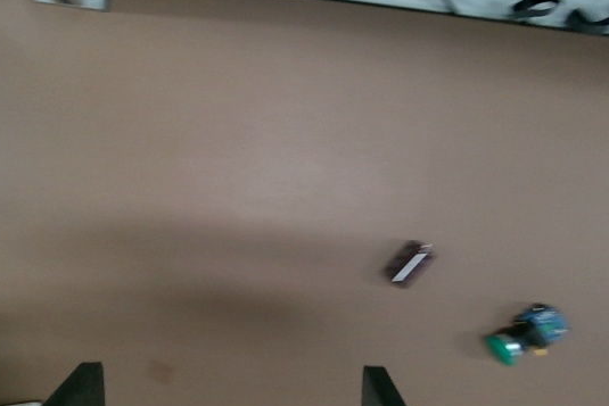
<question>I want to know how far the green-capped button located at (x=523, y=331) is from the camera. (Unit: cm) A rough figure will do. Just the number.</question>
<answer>49</answer>
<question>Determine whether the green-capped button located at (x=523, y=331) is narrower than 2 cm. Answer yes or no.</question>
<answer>No</answer>
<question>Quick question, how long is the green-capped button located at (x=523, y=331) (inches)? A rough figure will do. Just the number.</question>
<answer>3</answer>
